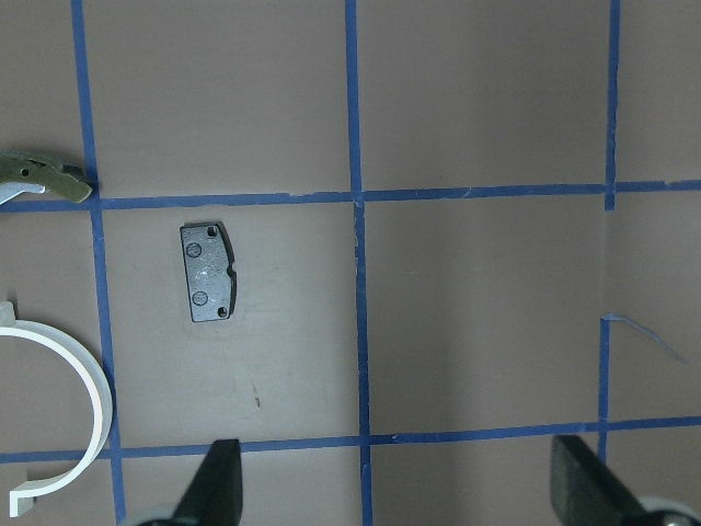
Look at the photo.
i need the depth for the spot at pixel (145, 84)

45.2 cm

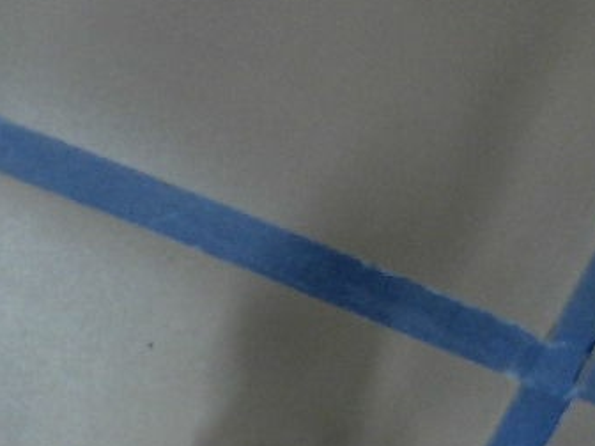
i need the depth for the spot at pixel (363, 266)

15.3 cm

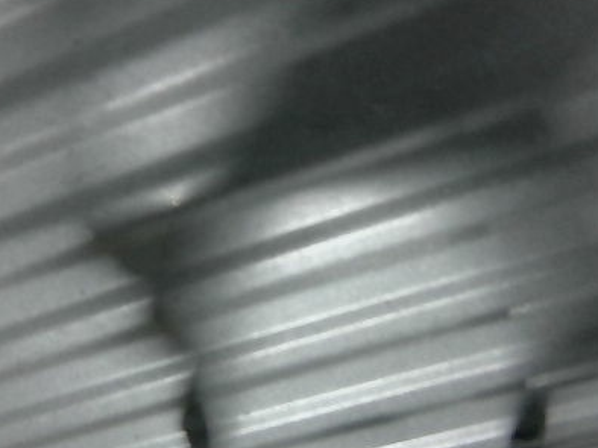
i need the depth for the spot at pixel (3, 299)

12.6 cm

